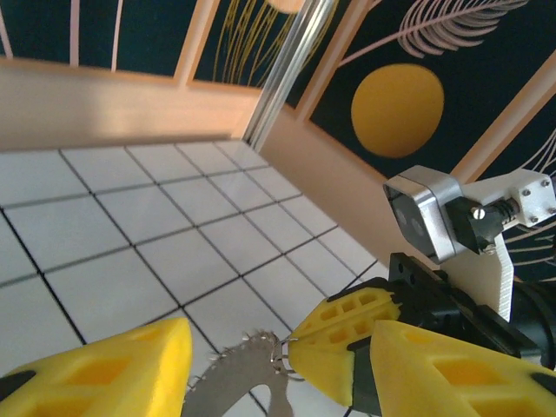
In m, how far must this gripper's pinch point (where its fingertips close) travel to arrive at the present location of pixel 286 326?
0.35

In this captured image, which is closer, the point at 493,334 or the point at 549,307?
the point at 493,334

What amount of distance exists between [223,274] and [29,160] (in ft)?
0.96

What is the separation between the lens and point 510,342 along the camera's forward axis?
5.87 inches

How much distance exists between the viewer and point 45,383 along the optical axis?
0.06 metres

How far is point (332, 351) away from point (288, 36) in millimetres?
709

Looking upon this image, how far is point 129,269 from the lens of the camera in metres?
0.39

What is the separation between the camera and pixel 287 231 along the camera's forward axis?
1.937 ft

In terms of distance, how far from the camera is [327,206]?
0.79 meters

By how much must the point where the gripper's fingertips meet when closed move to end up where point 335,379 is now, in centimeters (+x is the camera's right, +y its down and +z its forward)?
(2.8, 5.0, 7.7)

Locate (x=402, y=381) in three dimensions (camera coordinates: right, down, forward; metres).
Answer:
(0.027, 0.037, 0.073)

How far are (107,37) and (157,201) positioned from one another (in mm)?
231

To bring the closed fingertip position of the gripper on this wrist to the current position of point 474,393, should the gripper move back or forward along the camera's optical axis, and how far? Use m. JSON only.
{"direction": "back", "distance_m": 0.035}

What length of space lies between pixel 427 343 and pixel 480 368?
0.01 m

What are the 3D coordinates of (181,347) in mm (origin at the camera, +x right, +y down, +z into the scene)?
(-24, 35, 86)

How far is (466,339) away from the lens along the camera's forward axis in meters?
0.17

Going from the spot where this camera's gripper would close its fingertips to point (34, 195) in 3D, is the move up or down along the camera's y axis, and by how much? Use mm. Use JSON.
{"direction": "up", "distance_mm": 52}

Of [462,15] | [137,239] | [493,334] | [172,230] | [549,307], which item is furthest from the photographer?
[462,15]

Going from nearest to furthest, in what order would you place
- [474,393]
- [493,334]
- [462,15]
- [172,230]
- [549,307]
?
1. [474,393]
2. [493,334]
3. [549,307]
4. [172,230]
5. [462,15]

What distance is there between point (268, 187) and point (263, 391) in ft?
1.32

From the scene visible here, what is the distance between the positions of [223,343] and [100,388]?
1.080ft

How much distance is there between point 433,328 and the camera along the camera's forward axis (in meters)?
0.17

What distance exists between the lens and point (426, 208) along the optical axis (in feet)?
0.54

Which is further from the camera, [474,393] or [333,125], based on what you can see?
[333,125]

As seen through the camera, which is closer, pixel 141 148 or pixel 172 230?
pixel 172 230

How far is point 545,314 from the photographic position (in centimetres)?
17.9

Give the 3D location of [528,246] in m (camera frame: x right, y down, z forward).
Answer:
(0.433, 0.062, 0.584)
